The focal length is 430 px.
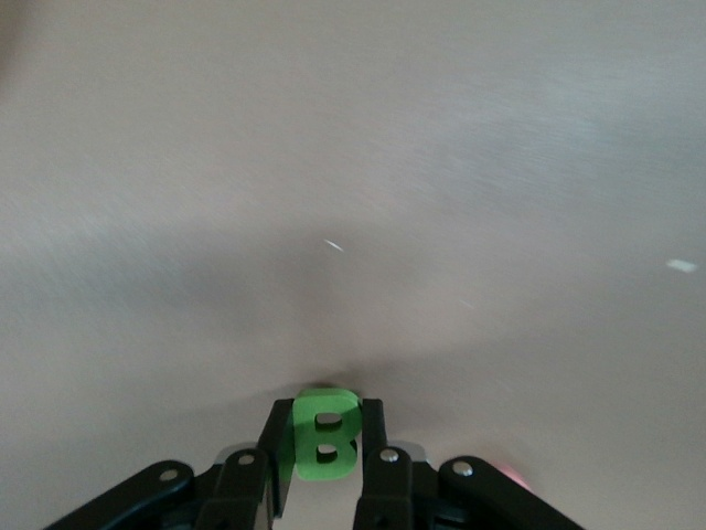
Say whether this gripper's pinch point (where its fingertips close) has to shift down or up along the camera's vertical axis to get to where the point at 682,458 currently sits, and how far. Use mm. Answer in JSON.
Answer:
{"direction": "down", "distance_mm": 19}

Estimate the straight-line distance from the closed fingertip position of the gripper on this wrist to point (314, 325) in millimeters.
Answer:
37

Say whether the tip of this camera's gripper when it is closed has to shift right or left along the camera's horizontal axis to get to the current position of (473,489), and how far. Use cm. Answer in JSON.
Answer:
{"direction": "right", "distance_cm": 3.9}

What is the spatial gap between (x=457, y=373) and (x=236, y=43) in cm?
15.1

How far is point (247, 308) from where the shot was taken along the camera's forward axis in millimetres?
167

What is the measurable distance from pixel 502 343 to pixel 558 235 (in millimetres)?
47

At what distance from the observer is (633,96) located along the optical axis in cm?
15.8

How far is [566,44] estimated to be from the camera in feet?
0.511

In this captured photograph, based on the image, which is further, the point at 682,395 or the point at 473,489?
the point at 682,395

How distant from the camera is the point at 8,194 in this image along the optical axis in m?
0.163

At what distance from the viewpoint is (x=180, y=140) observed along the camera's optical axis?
0.160 metres

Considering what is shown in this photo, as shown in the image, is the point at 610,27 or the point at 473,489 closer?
the point at 473,489

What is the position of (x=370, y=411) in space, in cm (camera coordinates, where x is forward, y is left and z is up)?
(14.5, -0.5, -4.9)

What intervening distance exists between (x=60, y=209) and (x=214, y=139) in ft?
0.217

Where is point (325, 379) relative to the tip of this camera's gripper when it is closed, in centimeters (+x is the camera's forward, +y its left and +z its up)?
(0.7, 0.1, 1.5)

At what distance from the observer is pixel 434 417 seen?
0.173 meters

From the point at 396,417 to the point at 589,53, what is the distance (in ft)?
0.516

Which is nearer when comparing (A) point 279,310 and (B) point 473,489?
(B) point 473,489

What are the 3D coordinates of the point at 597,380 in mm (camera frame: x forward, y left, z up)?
(171, -97, -46)

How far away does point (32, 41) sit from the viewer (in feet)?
0.512

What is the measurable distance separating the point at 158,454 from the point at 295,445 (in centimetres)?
6.7

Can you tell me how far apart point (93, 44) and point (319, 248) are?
11.2cm

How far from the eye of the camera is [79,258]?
16.5 centimetres

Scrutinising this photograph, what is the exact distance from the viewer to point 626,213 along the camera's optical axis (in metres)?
0.163

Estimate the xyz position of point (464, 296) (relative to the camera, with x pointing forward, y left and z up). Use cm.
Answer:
(16.7, -4.3, -1.2)
